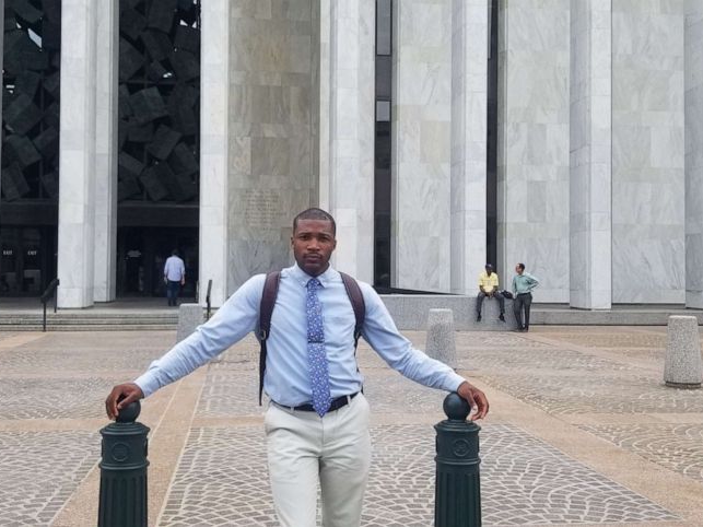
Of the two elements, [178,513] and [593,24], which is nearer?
[178,513]

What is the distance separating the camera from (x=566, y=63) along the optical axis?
1149 inches

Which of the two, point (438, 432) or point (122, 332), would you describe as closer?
point (438, 432)

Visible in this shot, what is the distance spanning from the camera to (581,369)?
12.9 m

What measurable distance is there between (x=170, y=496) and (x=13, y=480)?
1.41 m

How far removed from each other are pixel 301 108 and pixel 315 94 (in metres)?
1.02

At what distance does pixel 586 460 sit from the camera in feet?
22.3

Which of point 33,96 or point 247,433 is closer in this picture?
point 247,433

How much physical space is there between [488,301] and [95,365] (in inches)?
440

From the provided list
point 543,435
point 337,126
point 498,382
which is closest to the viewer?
point 543,435

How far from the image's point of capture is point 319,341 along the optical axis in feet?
10.7

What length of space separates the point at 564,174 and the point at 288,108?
10.9m

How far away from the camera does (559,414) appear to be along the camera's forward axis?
890 centimetres

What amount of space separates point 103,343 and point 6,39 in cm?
2066

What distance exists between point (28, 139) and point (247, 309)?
31.9 metres

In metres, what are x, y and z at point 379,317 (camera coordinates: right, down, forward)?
(0.13, 0.24, 3.49)

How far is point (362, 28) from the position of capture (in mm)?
27594

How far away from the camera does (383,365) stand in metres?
13.3

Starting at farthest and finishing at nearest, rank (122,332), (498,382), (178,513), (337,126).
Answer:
1. (337,126)
2. (122,332)
3. (498,382)
4. (178,513)

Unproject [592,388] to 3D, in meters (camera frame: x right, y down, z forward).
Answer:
(3.36, 1.75, 10.81)

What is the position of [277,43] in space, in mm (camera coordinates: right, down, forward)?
(-2913, -8630, 30279)

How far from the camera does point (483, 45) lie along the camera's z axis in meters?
23.5

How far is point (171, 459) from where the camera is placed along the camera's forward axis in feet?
22.0
